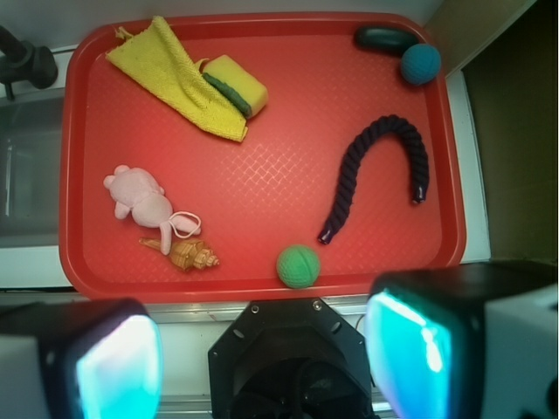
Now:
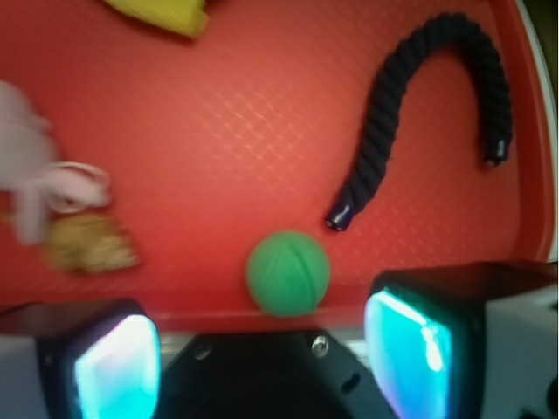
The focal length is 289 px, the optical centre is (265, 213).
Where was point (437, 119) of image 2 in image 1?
[382, 177]
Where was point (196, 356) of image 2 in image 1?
[253, 311]
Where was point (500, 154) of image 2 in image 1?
[420, 197]
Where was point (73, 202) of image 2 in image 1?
[184, 232]
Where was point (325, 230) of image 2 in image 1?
[318, 244]
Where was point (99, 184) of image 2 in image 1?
[196, 222]
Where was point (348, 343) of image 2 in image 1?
[333, 305]
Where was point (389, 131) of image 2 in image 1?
[350, 189]
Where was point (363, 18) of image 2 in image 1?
[336, 122]
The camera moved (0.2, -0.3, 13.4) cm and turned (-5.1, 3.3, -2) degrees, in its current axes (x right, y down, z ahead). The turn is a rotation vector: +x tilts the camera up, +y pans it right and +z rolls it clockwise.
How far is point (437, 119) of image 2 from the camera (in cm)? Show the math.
Match in image 1: (382, 177)
Lens distortion: too large to triangulate
Estimated depth ≈ 17.2 cm
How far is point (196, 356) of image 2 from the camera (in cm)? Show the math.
Match in image 1: (253, 311)
Lens distortion: small
Without the rotation = (253, 311) rotated by (5.1, -3.3, 2) degrees = (234, 283)
Parallax in y = 283 - 356 = -73 px
Pixels from centre = 283 - 213 = 70 px
Depth = (focal length × move down - pixels from centre × move ahead) / parallax = (289 × (-0.3) - 70 × 13.4) / (-73) = (-86.7 - 938) / (-73) = -1024.7 / (-73) = 14.0 cm
